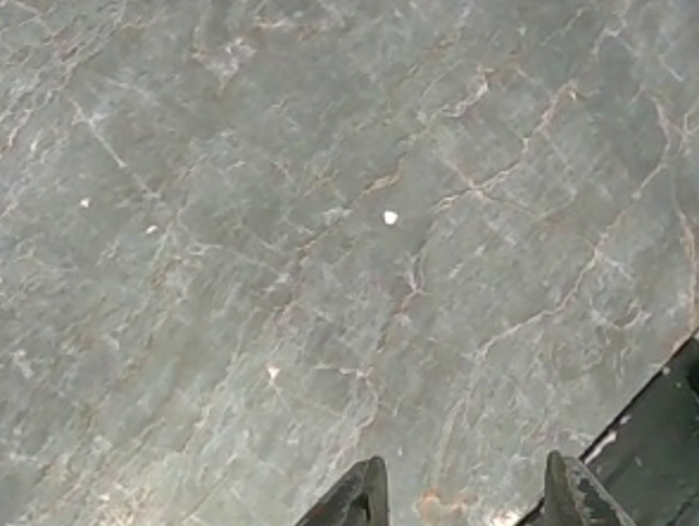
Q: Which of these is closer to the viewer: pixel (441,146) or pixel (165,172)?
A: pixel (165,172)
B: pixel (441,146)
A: A
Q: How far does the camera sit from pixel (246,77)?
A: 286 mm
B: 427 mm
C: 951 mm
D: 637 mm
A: B
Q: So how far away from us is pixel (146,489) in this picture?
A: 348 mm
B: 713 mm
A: A
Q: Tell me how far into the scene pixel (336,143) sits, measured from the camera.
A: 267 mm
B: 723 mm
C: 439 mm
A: C
